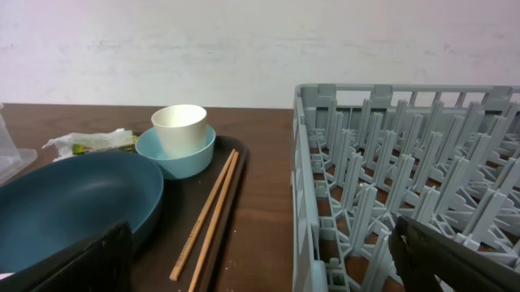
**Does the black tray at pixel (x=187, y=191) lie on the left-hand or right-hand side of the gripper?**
From what I can see, left.

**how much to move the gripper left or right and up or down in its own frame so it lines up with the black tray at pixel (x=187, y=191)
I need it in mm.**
Shift 99 millimeters left and 139 millimeters down.

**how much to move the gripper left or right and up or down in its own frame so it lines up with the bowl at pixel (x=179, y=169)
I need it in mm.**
Go 110 millimeters left and 113 millimeters down.

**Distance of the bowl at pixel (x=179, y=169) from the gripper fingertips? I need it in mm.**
About 295 millimeters from the bowl at pixel (x=179, y=169).

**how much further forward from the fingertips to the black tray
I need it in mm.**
Roughly 232 millimeters.

